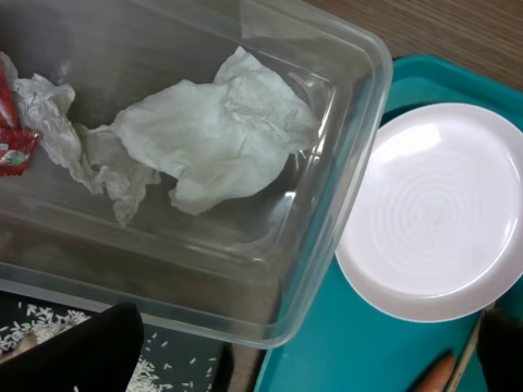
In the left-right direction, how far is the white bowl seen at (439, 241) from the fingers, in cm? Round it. 11cm right.
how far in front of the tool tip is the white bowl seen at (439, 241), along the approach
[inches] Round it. Approximately 8in.
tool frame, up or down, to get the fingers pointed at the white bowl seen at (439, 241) Down.
